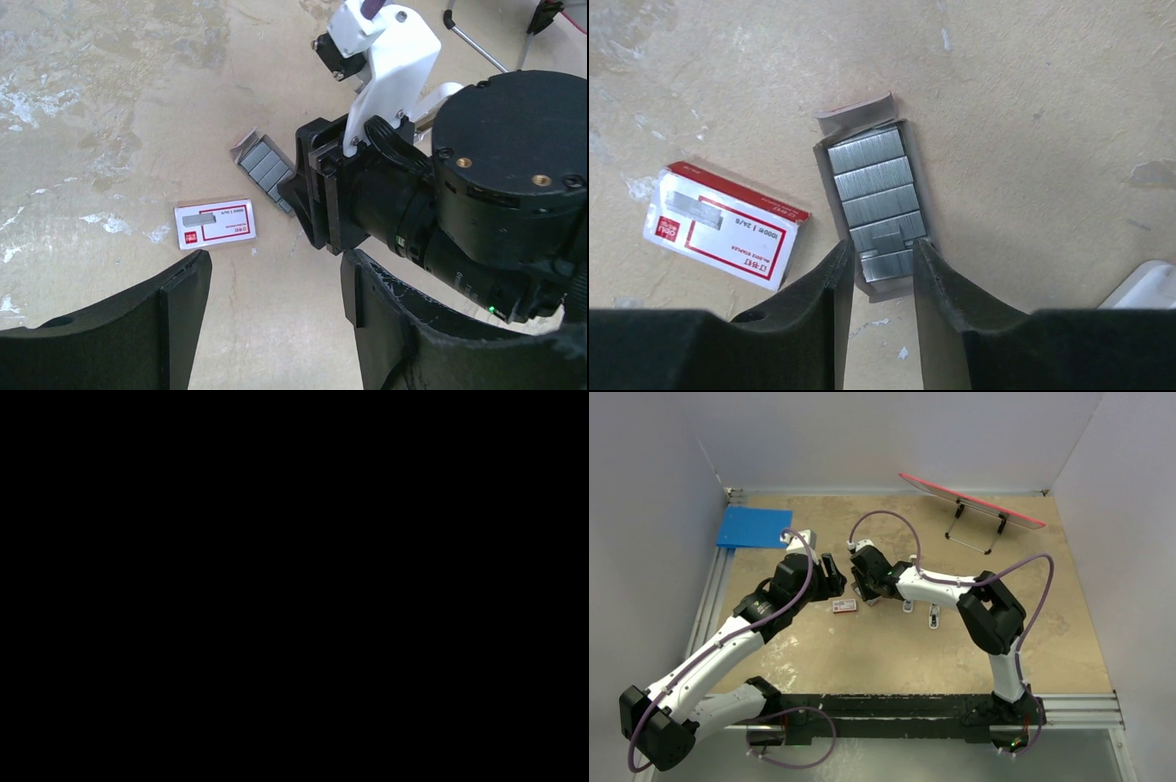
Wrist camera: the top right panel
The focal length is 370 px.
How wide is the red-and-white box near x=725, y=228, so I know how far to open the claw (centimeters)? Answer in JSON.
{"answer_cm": 4.0}
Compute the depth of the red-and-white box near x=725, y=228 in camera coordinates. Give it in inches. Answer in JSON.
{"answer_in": 6.6}
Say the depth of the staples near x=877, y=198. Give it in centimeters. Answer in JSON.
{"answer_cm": 16.9}
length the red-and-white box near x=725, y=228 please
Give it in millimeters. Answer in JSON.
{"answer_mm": 68}
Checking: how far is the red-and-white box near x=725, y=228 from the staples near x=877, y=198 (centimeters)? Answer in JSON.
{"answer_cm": 7.1}
